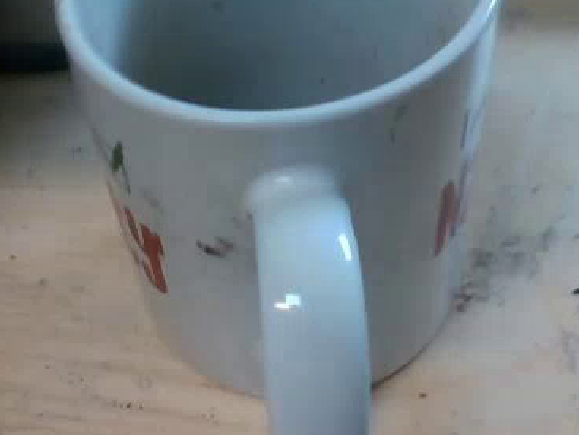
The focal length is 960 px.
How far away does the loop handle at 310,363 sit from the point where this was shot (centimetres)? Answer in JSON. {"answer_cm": 16}
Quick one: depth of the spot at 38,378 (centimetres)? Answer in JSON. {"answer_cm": 24}
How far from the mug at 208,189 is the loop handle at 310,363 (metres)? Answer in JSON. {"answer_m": 0.04}
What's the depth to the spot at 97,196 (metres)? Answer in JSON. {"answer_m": 0.28}
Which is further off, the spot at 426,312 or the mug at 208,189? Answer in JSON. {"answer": "spot at 426,312"}
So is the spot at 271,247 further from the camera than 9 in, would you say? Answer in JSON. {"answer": false}
